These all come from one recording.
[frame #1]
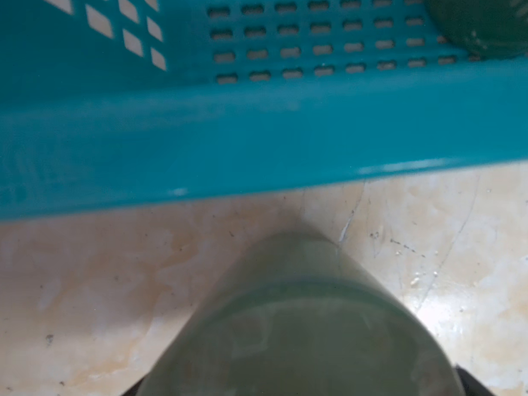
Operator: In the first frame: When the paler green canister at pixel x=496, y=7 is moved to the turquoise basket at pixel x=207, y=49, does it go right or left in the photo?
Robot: left
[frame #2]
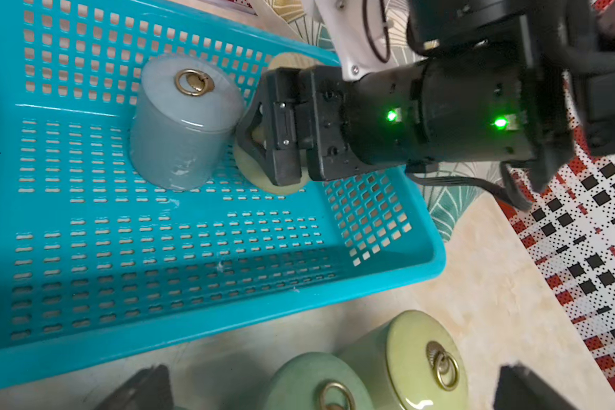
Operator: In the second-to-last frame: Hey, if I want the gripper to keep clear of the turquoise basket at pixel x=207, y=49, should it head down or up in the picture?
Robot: down
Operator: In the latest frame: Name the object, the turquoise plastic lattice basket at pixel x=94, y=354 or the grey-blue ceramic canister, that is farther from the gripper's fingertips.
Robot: the grey-blue ceramic canister
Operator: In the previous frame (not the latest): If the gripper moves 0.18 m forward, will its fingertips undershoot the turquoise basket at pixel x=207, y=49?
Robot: no
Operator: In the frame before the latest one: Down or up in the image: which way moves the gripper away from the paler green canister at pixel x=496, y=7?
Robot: down
